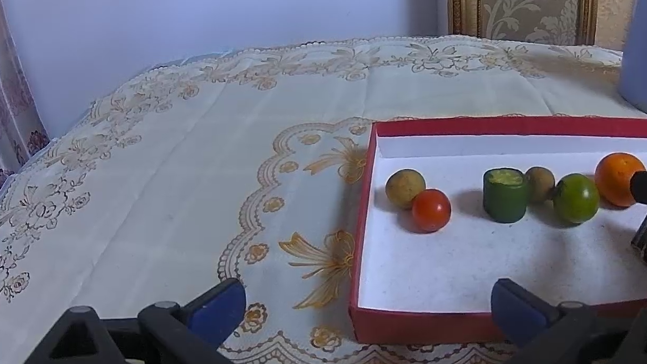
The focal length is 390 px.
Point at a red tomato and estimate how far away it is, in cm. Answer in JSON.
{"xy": [431, 211], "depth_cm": 24.9}
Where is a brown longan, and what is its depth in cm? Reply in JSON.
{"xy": [405, 187], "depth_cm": 26.4}
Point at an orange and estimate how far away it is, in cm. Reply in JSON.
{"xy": [618, 177], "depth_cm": 24.5}
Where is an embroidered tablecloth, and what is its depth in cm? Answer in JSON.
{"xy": [170, 170], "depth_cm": 35.3}
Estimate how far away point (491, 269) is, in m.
0.23
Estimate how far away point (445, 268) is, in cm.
23.3
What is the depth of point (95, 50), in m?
0.82
